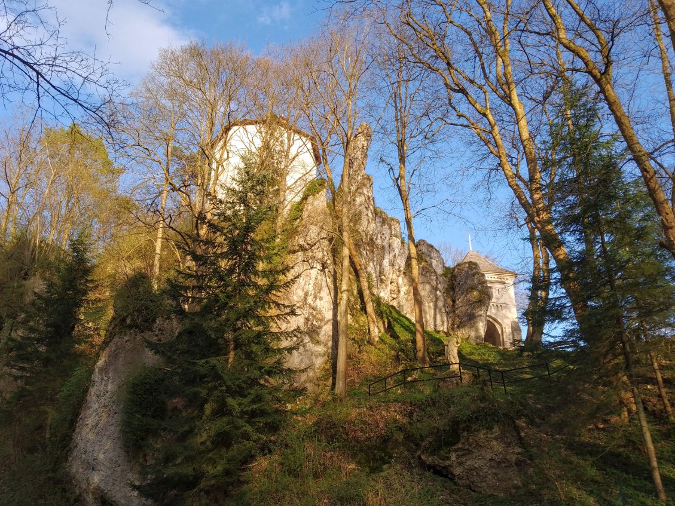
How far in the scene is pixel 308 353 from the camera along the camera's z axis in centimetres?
1609

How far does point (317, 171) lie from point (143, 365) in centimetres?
1167

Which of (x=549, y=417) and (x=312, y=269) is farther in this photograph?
(x=312, y=269)

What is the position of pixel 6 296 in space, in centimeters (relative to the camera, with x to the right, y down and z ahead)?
(-1778, 231, 2192)

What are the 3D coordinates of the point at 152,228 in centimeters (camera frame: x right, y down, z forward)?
(-770, -102, 1698)

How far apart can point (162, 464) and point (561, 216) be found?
11.2m

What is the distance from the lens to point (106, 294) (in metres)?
22.8

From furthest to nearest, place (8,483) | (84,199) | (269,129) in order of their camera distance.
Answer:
(84,199) → (269,129) → (8,483)

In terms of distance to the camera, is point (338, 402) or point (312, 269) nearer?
point (338, 402)

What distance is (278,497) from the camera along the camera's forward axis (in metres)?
10.4

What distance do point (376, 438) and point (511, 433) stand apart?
371 centimetres

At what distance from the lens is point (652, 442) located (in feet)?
29.2

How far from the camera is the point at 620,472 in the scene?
8.90 m

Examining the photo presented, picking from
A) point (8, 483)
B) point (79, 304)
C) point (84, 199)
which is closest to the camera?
point (8, 483)

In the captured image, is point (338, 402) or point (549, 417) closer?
point (549, 417)

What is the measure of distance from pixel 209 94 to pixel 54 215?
14195 millimetres

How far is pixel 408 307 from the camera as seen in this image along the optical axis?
952 inches

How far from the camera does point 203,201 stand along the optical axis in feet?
52.7

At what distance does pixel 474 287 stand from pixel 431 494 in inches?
710

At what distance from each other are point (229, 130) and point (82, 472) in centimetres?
1466

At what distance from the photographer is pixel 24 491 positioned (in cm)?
1311

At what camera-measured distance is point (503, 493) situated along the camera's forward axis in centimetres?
911

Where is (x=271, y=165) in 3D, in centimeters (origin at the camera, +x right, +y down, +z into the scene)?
(-332, -443, 2062)
